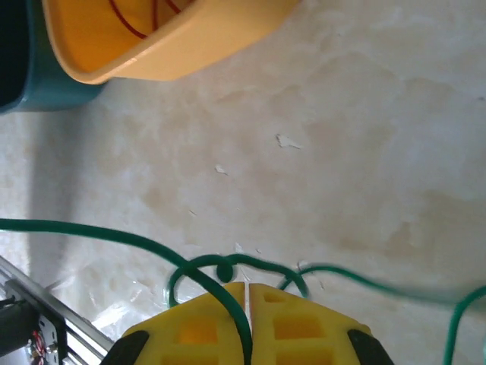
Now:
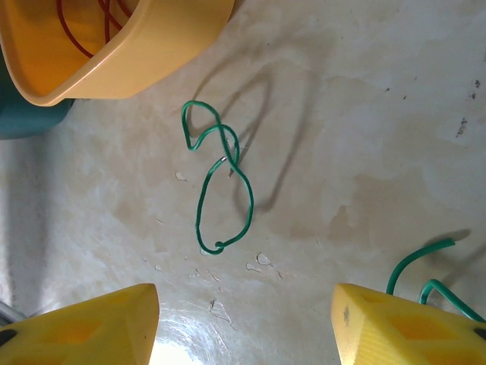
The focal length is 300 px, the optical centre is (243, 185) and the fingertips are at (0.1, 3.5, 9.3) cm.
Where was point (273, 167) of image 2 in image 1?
[328, 172]
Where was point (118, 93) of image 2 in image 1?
[163, 75]
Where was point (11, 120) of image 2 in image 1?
[46, 94]
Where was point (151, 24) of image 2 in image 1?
[223, 5]
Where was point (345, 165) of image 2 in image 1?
[415, 178]
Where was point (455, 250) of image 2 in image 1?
out of view
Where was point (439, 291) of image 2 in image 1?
out of view
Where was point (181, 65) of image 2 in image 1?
[236, 50]
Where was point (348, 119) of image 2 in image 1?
[426, 128]
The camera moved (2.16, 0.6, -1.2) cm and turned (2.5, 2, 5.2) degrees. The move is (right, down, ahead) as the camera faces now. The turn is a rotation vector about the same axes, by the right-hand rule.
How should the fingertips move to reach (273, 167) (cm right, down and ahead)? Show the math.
Match in image 1: (328, 172)
Lens distortion: small
Corrected for the turn = (328, 172) rotated by (-2.5, -2, -5.2) degrees = (316, 178)
Shift in x = 316 - 273 = 43 px
Pixels from centre = 316 - 243 = 73 px
Depth = (focal length · move right - pixels from centre · move ahead) / shift = (300 · 2.16 - 73 · (-1.2)) / 43 = (648 - (-87.6)) / 43 = 735.6 / 43 = 17.1 cm
Right of the camera = (x - centre x) · depth / focal length = (273 - 243) · 17.1 / 300 = 1.7 cm
Down from the camera = (y - centre y) · depth / focal length = (167 - 185) · 17.1 / 300 = -1.0 cm
Offset = (right, down, depth) - fingertips = (1.7, -1.0, 17.1) - (0.1, 3.5, 9.3) = (1.6, -4.5, 7.8) cm
Between the fingers? no
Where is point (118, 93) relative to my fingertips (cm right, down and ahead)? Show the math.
Match in image 1: (163, 75)
Lens distortion: small
Corrected for the turn = (163, 75) rotated by (-2.5, -2, -5.2) degrees = (144, 97)
Shift in x = 144 - 118 = 26 px
Pixels from centre = 144 - 243 = -99 px
Depth = (focal length · move right - pixels from centre · move ahead) / shift = (300 · 2.16 - (-99) · (-1.2)) / 26 = (648 - 118.8) / 26 = 529.2 / 26 = 20.4 cm
Right of the camera = (x - centre x) · depth / focal length = (118 - 243) · 20.4 / 300 = -8.5 cm
Down from the camera = (y - centre y) · depth / focal length = (93 - 185) · 20.4 / 300 = -6.3 cm
Offset = (right, down, depth) - fingertips = (-8.5, -6.3, 20.4) - (0.1, 3.5, 9.3) = (-8.6, -9.8, 11.1) cm
Between the fingers? no
